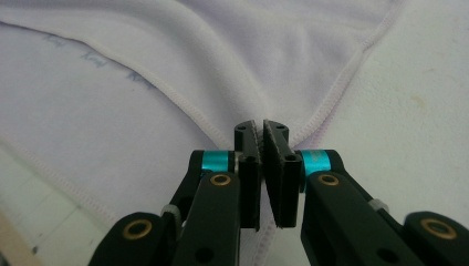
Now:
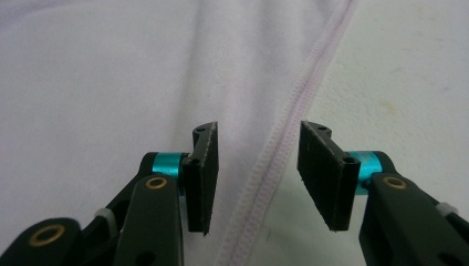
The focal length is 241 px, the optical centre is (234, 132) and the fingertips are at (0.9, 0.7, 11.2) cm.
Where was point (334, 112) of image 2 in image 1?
[369, 101]
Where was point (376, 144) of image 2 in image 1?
[405, 131]
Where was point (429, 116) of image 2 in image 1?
[456, 112]
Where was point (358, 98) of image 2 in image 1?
[392, 91]
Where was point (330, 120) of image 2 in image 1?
[365, 107]
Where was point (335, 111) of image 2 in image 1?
[370, 100]
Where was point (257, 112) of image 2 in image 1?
[296, 108]
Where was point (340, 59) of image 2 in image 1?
[377, 57]
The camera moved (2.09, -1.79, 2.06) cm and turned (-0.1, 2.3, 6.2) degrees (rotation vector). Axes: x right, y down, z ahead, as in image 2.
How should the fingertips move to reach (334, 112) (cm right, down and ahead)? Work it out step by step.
In image 1: (369, 101)
Lens distortion: small
With the camera's turn undone = (369, 101) rotated by (0.1, -2.3, -6.2) degrees = (353, 88)
Parallax in y = 88 - 112 = -24 px
Pixels from centre = 88 - 132 = -44 px
Depth = (focal length · move down - pixels from centre · move ahead) / parallax = (241 · (-1.79) - (-44) · 2.06) / (-24) = (-431.39 - (-90.64)) / (-24) = -340.75 / (-24) = 14.2 cm
Right of the camera = (x - centre x) · depth / focal length = (334 - 234) · 14.2 / 241 = 5.9 cm
Down from the camera = (y - centre y) · depth / focal length = (112 - 132) · 14.2 / 241 = -1.2 cm
Offset = (right, down, depth) - fingertips = (5.9, -1.2, 14.2) - (0.9, 0.7, 11.2) = (5.0, -1.9, 3.0) cm
Is that point where the fingertips would close? no
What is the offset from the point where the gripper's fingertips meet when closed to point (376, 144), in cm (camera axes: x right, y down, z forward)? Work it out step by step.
In image 1: (405, 131)
Lens distortion: small
With the camera's turn undone = (405, 131) rotated by (0.1, -2.3, -6.2) degrees = (390, 113)
Parallax in y = 113 - 144 = -31 px
Pixels from centre = 113 - 132 = -19 px
Depth = (focal length · move down - pixels from centre · move ahead) / parallax = (241 · (-1.79) - (-19) · 2.06) / (-31) = (-431.39 - (-39.14)) / (-31) = -392.25 / (-31) = 12.7 cm
Right of the camera = (x - centre x) · depth / focal length = (376 - 234) · 12.7 / 241 = 7.5 cm
Down from the camera = (y - centre y) · depth / focal length = (144 - 132) · 12.7 / 241 = 0.6 cm
Offset = (right, down, depth) - fingertips = (7.5, 0.6, 12.7) - (0.9, 0.7, 11.2) = (6.6, -0.1, 1.5) cm
Is that point where the fingertips would close? no
